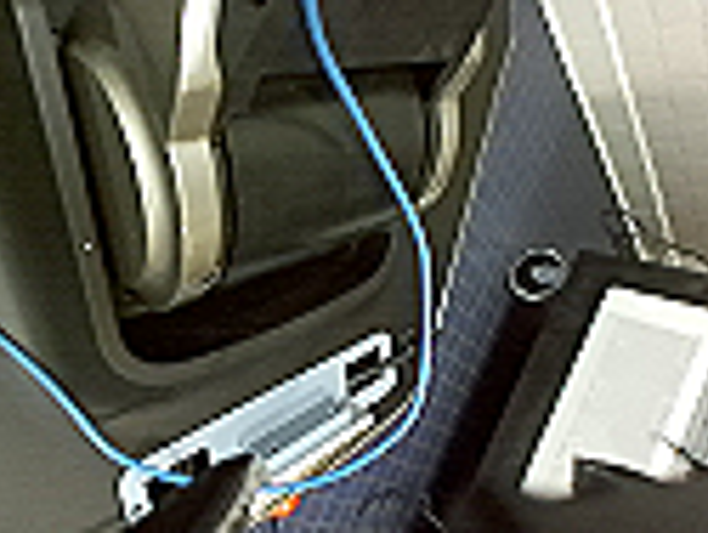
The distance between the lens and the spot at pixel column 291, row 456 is 308 millimeters.
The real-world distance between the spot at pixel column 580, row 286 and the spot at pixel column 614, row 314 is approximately 92 millimeters.
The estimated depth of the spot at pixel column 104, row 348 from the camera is 223 millimeters.
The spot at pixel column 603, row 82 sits 1289 millimeters from the camera.
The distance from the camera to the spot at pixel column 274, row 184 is 201 millimeters.
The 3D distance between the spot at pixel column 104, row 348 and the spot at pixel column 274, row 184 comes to 110 millimeters.
